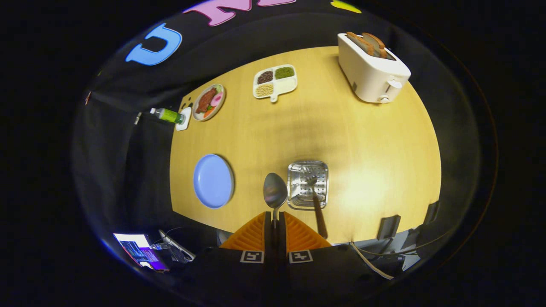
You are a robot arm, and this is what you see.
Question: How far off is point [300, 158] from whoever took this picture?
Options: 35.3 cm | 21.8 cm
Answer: 35.3 cm

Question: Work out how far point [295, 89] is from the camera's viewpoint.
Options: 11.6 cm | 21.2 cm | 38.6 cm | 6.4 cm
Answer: 38.6 cm

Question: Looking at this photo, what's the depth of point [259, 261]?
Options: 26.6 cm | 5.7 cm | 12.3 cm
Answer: 5.7 cm

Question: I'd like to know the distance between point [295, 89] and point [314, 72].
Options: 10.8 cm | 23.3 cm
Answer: 10.8 cm

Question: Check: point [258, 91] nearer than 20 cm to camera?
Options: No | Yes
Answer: No

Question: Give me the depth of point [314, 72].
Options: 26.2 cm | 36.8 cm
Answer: 36.8 cm

